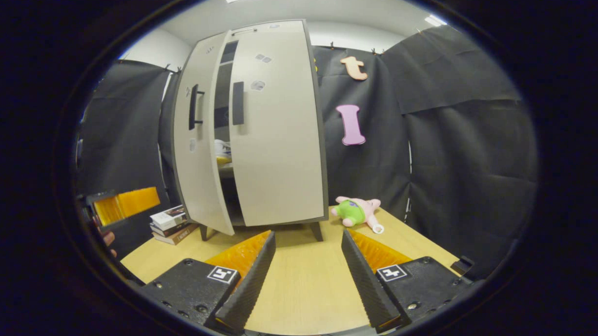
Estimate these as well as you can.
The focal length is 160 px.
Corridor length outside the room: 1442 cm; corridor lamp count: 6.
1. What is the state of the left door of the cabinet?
The left door is partly open.
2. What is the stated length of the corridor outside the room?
The stated length of the corridor is 1442 cm.
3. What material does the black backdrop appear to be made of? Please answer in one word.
Fabric
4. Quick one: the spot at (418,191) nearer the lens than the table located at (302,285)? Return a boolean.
false
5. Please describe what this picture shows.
A wide-angle view from a gripper shows a pale two-door cabinet on a light wooden surface, with a stack of books to its left, a pink and green soft toy to its right, and letter shapes against a black curtain.
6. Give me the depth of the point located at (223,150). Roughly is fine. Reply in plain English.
It's roughly 43 centimetres from the lens.
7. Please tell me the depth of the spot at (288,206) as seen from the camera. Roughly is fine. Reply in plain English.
I'd say 46 centimetres.
